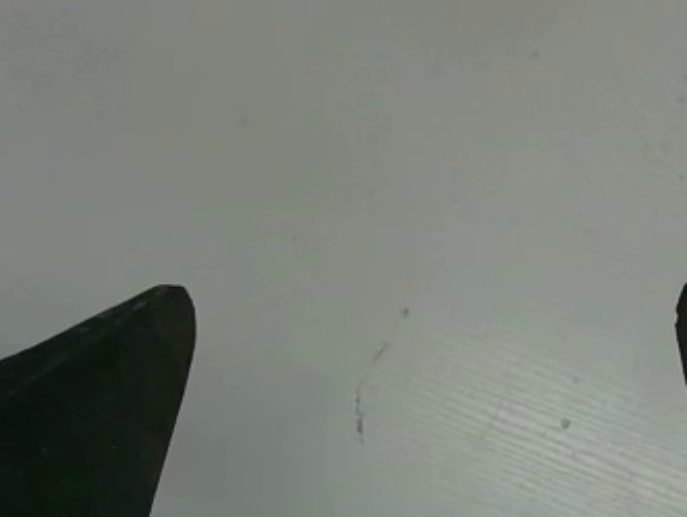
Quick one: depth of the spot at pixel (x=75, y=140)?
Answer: approximately 0.382 metres
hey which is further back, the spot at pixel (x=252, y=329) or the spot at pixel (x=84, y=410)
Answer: the spot at pixel (x=252, y=329)
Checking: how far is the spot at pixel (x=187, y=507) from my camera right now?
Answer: approximately 0.354 metres
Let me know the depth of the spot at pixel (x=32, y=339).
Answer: approximately 0.364 metres
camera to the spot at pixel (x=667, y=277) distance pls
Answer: approximately 0.387 metres
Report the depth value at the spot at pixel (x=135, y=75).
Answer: approximately 0.390 metres
